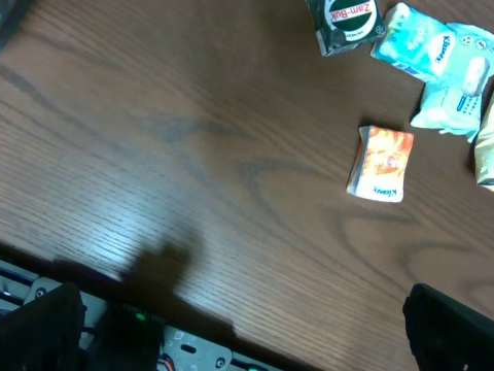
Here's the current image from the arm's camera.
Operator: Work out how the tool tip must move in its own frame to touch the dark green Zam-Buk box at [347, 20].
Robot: right by 10.5 centimetres, up by 7.5 centimetres and forward by 29.6 centimetres
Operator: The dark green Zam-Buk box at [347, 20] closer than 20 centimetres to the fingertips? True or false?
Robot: false
